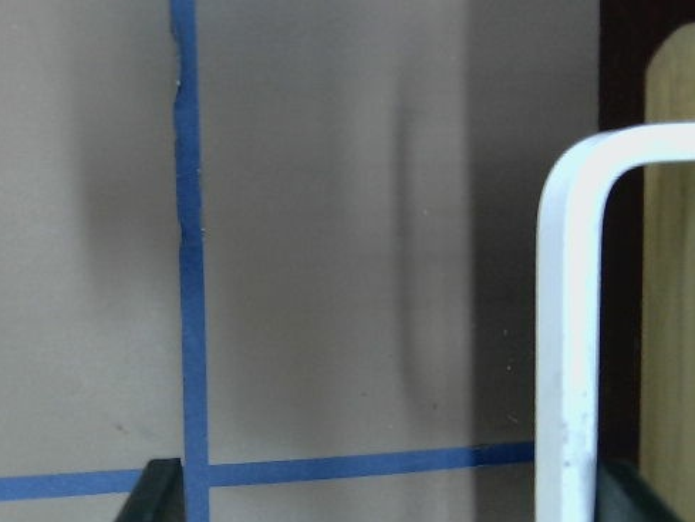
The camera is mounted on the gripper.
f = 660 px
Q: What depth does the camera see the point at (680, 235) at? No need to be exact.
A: It's roughly 0.17 metres from the lens.
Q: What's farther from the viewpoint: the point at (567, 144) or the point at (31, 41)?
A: the point at (567, 144)
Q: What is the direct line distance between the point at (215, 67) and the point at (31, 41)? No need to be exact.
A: Close to 0.07 metres.
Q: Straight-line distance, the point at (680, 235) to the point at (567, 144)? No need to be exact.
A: Somewhere around 0.14 metres.
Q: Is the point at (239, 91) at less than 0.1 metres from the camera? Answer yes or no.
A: No.
